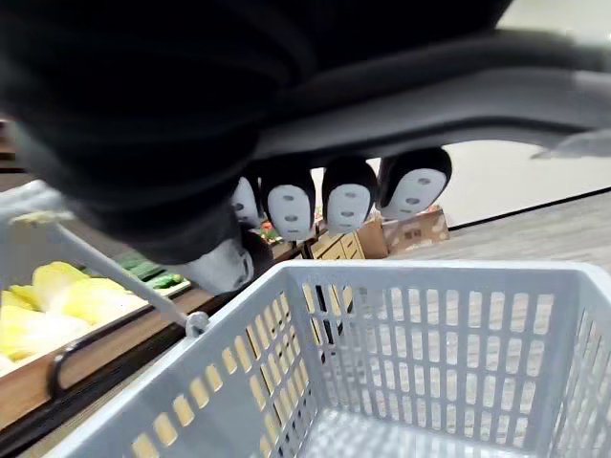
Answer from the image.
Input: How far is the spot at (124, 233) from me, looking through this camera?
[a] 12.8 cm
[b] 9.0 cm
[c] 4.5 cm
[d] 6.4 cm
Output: d
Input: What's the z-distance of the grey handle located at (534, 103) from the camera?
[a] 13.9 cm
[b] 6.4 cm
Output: b
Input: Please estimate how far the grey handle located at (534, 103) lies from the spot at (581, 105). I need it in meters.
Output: 0.009 m.
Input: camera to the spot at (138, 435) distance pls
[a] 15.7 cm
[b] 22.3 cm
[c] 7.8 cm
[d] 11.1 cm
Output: a
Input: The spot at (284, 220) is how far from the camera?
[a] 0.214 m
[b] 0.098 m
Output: b
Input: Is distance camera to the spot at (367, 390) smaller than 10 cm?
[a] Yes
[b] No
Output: b
